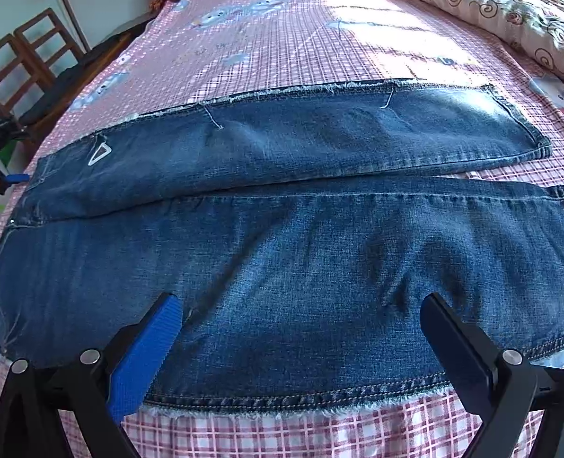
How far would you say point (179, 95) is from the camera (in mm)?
417

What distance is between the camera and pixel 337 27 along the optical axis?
0.47 metres

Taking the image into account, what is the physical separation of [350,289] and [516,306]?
130 millimetres

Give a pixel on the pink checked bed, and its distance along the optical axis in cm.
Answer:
(302, 443), 14.9 cm

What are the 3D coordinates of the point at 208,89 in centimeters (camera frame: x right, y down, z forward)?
(-11.6, -21.3, 40.4)

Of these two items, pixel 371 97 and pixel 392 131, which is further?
pixel 371 97

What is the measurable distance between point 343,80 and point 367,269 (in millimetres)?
275

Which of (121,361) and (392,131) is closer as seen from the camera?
(121,361)

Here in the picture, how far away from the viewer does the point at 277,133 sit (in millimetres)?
291

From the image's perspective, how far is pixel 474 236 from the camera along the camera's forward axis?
0.637 ft

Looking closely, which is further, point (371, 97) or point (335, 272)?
point (371, 97)

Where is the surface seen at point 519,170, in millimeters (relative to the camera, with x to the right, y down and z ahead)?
(243, -58, 222)

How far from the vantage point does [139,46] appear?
703mm

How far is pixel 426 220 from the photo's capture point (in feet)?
0.68

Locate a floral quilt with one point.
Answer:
(562, 41)

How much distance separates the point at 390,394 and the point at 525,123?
33.3 centimetres

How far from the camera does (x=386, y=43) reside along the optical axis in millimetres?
405

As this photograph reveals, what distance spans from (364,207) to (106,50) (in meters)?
1.43

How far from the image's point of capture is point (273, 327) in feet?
0.63
